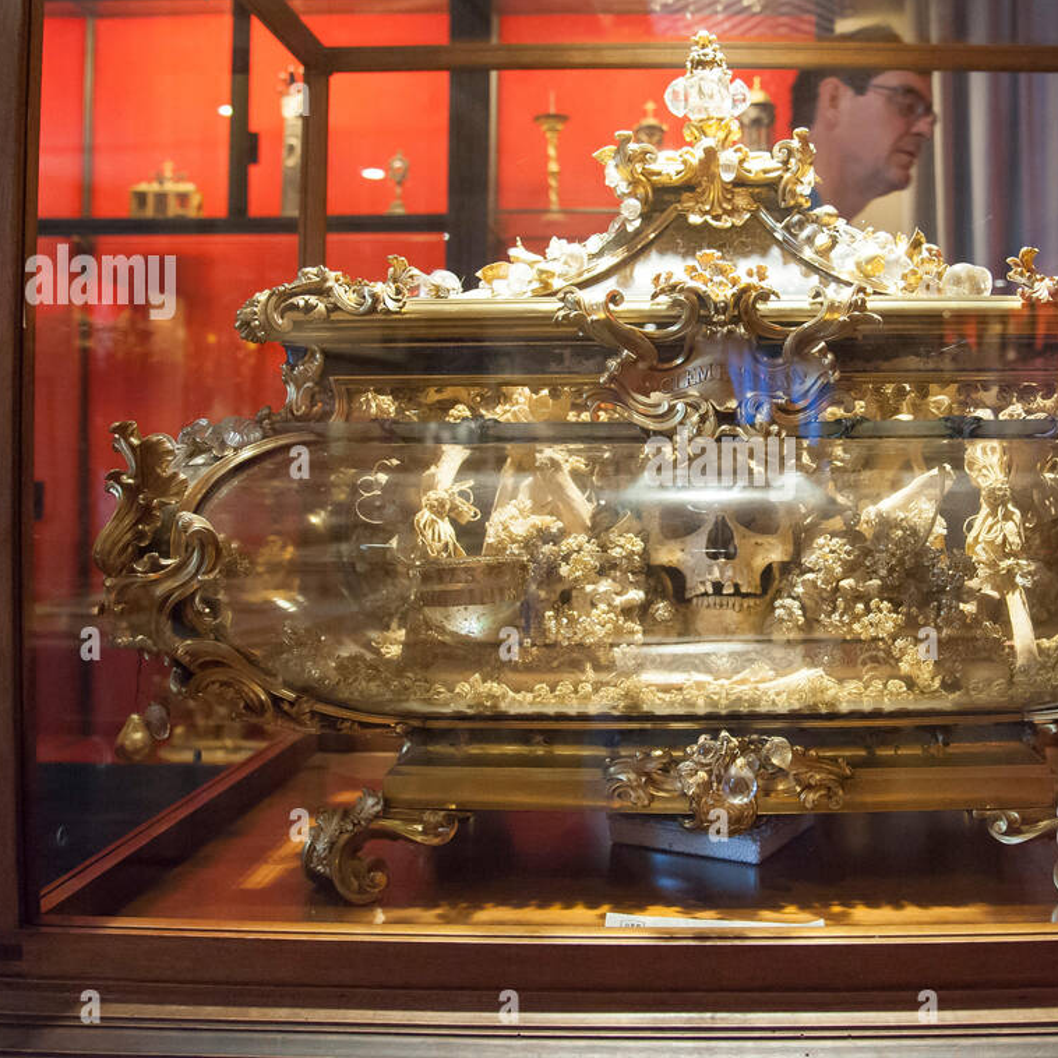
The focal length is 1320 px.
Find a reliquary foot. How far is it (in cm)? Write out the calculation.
Position in the image: (358, 832)
Edge pixels: (304, 867), (464, 813)
Size in the image = sqrt((464 - 304)^2 + (867 - 813)^2) = 169 px
Physical size: about 16.5 cm
Depth = focal length * physical size / size in the image = 1320 * 16.5 / 169 = 128.9 cm
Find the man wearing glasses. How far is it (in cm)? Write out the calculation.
Position in the image: (863, 127)
Edge pixels: (849, 219), (877, 25)
Size in the image = sqrt((877 - 849)^2 + (219 - 25)^2) = 196 px
Physical size: about 23.3 cm
Depth = focal length * physical size / size in the image = 1320 * 23.3 / 196 = 156.9 cm
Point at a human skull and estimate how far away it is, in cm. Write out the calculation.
Position in the image: (720, 547)
Edge pixels: (648, 533), (792, 559)
Size in the image = sqrt((792 - 648)^2 + (559 - 533)^2) = 146 px
Physical size: about 14.3 cm
Depth = focal length * physical size / size in the image = 1320 * 14.3 / 146 = 129.3 cm
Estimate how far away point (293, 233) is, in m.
1.498
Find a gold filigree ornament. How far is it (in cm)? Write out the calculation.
Position in the image: (718, 353)
Edge pixels: (561, 321), (877, 321)
Size in the image = 877 - 561 = 316 px
Physical size: about 30.2 cm
Depth = focal length * physical size / size in the image = 1320 * 30.2 / 316 = 126.2 cm
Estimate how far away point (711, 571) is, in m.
1.302
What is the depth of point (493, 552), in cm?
131.1
